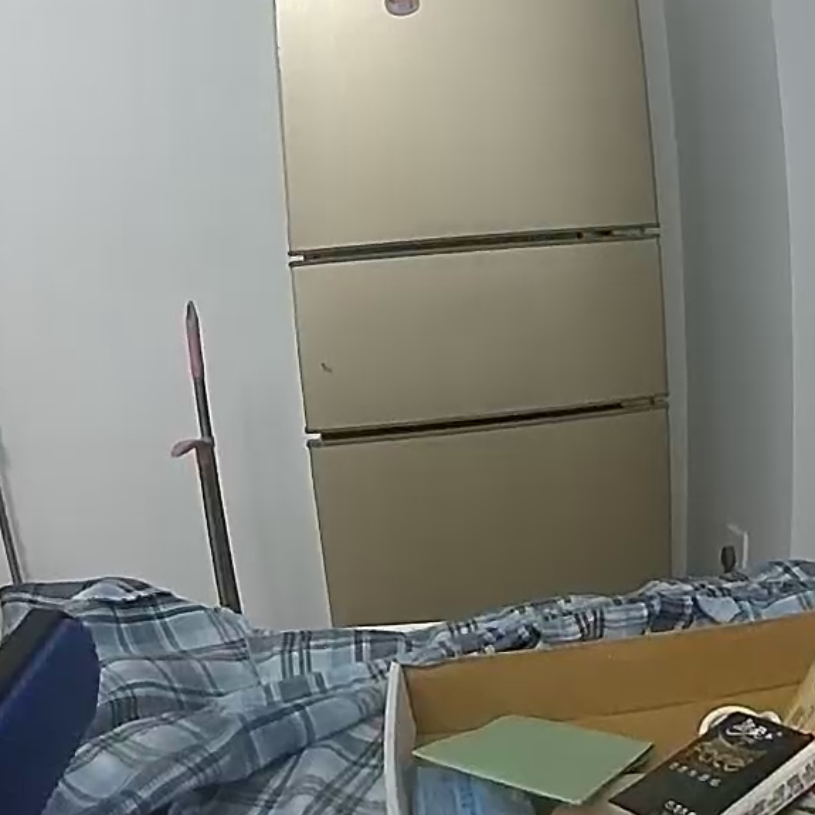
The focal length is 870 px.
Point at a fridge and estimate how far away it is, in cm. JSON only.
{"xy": [465, 119], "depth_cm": 116.0}
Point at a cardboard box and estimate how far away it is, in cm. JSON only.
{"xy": [655, 689], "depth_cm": 39.4}
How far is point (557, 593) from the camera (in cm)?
125.8
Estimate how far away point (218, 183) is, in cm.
160.1
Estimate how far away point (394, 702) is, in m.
0.345
